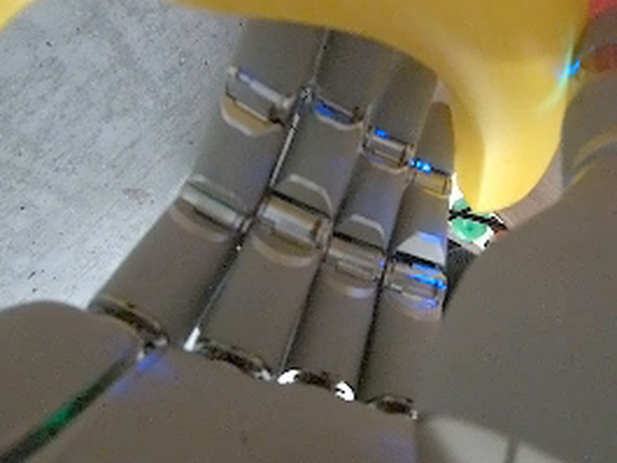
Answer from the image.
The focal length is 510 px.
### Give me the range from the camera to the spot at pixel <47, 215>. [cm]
The spot at pixel <47, 215> is at a depth of 83.7 centimetres.

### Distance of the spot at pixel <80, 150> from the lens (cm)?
Relative to the camera, the spot at pixel <80, 150> sits at a depth of 78.1 centimetres.

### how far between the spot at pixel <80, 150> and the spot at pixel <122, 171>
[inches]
The Euclidean distance from the spot at pixel <80, 150> to the spot at pixel <122, 171> measures 4.8 inches.

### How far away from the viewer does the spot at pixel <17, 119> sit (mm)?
In this image, the depth of the spot at pixel <17, 119> is roughly 651 millimetres.

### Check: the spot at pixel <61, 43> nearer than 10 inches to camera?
no

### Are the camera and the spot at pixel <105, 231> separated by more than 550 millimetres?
yes

